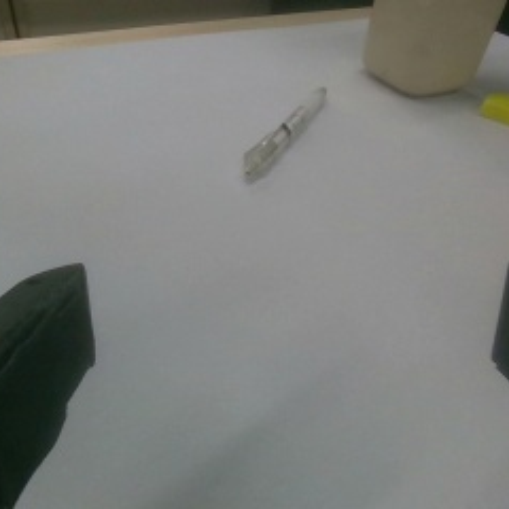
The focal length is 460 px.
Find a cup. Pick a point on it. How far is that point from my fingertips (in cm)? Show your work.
Where the fingertips would meet: pixel (290, 281), depth ≈ 11.2 cm
Cup: pixel (431, 41), depth ≈ 35.4 cm
Forward = object depth - fingertip depth = 35.4 - 11.2 = 24.2 cm
Right of the fingertips ≈ 13.3 cm
Down from the fingertips ≈ -17.1 cm
Distance = √(forward² + right² + down²) = √(24.2² + 13.3² + (-17.1)²) = 32.5 cm
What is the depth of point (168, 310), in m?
0.190
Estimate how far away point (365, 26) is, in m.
0.532
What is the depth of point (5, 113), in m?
0.298
